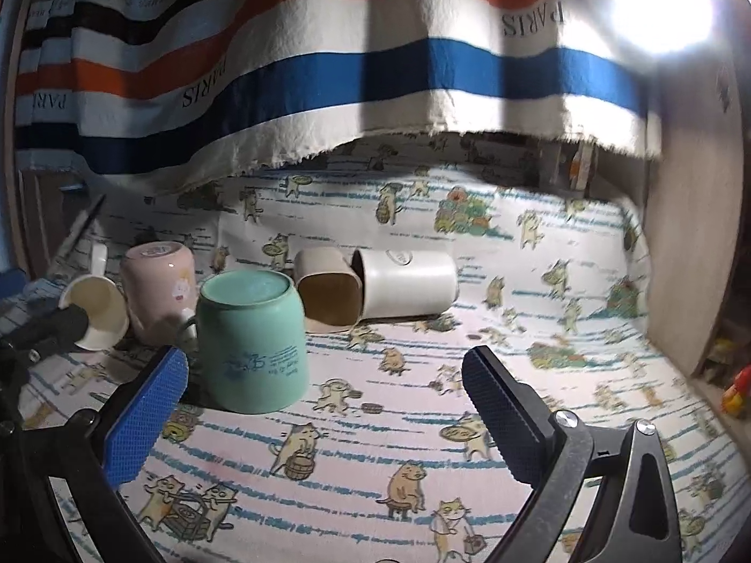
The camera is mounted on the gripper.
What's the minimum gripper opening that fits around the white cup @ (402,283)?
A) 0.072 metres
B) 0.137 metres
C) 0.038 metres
A

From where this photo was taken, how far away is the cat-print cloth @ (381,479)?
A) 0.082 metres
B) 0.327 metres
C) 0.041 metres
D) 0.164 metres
D

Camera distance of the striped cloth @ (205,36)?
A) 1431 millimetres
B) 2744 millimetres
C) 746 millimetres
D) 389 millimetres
D

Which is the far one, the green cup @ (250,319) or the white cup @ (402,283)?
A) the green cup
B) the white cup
B

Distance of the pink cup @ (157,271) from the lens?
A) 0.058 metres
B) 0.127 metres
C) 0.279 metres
C

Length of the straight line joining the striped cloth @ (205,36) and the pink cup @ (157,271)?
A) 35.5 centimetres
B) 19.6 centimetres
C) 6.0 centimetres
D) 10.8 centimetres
A

